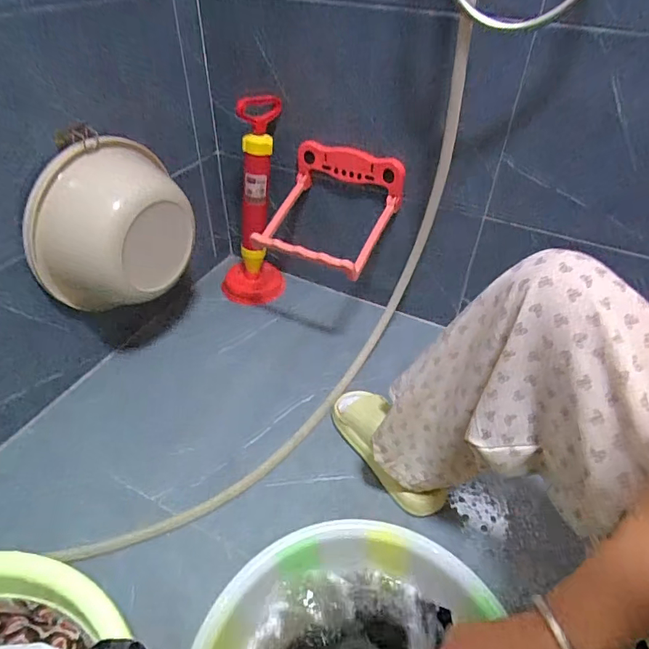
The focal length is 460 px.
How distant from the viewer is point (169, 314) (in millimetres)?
1018

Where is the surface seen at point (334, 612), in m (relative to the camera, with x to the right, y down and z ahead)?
(0.012, 0.349, 0.561)

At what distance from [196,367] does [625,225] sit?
812 mm

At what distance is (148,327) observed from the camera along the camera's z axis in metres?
0.987

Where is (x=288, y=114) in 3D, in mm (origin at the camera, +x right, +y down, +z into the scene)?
(-79, -466, 1003)

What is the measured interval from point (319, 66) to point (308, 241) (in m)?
0.347

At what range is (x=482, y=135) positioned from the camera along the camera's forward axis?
775mm

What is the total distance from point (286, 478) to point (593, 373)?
19.83 inches

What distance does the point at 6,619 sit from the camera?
49.0cm

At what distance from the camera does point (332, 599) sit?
1.909 feet

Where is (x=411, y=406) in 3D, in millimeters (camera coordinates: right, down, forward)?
(114, 106, 595)

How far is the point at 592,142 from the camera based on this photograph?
0.700 meters

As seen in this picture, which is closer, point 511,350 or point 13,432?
point 511,350

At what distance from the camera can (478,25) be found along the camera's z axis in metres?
0.597

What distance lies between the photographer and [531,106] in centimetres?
70.5

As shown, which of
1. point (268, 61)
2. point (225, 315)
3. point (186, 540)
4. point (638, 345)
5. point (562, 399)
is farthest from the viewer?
point (225, 315)

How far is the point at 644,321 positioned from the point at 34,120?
2.675 ft

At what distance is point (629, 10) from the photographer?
0.586 m

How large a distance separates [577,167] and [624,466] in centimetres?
53.1

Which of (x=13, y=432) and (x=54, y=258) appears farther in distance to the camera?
(x=13, y=432)

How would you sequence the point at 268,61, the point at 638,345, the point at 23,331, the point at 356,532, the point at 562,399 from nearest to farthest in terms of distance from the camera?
the point at 638,345 < the point at 562,399 < the point at 356,532 < the point at 23,331 < the point at 268,61

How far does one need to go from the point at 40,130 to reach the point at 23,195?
0.103 meters

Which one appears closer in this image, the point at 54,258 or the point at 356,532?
the point at 356,532
